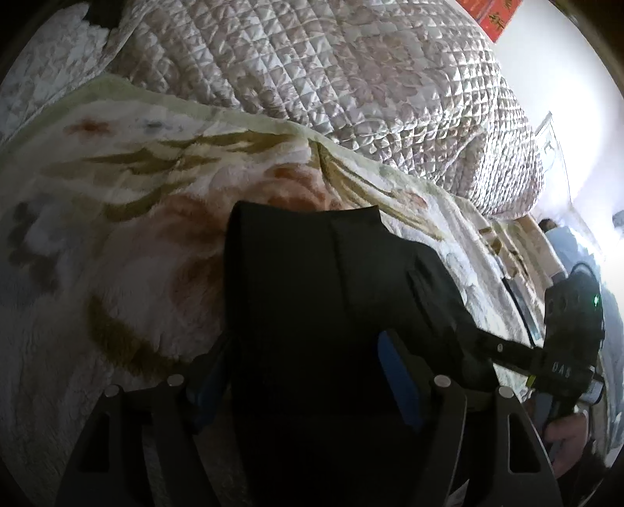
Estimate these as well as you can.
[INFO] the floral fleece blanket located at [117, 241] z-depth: 113mm
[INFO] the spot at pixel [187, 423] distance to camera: 53mm
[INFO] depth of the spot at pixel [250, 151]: 241mm
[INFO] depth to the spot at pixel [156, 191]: 153mm
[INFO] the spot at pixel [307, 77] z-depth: 324mm
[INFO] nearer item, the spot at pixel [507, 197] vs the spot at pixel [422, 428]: The spot at pixel [422, 428]
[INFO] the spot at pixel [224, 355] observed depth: 88mm
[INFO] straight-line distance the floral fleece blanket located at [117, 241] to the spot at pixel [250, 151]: 180mm
